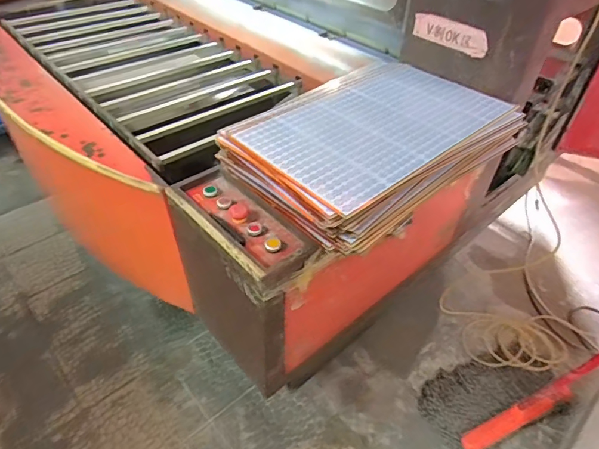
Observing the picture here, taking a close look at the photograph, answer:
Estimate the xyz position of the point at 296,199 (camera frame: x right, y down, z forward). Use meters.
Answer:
(-0.005, -0.044, 0.743)

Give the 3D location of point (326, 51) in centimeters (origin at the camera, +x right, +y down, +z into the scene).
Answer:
(8.7, -57.0, 139.1)

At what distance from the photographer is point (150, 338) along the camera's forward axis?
62.88 inches

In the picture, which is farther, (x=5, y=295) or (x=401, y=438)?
(x=5, y=295)

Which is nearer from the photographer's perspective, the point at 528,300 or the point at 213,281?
the point at 213,281

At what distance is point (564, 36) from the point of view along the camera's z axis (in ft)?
5.917

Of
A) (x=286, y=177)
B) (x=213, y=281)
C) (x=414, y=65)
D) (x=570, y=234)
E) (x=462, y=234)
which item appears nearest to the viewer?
(x=286, y=177)

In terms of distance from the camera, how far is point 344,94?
102.9cm

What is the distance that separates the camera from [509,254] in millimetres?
2050

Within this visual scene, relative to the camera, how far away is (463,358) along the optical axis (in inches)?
63.19

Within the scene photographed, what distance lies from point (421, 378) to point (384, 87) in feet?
3.542

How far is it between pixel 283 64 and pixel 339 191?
0.703 meters

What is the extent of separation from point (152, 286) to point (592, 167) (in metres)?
2.427

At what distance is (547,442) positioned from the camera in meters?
1.369

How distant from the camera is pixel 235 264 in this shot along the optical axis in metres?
0.768

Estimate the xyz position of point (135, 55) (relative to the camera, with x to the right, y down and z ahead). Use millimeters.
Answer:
(-602, -618, 1548)

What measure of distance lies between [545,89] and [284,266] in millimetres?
1181

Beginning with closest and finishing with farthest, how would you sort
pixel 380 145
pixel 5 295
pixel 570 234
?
1. pixel 380 145
2. pixel 5 295
3. pixel 570 234

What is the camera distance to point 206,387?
1.495 m

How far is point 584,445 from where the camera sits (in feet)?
4.357

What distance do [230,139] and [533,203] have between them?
1.742 meters

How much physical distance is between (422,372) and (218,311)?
0.922m

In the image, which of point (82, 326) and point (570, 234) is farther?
point (570, 234)
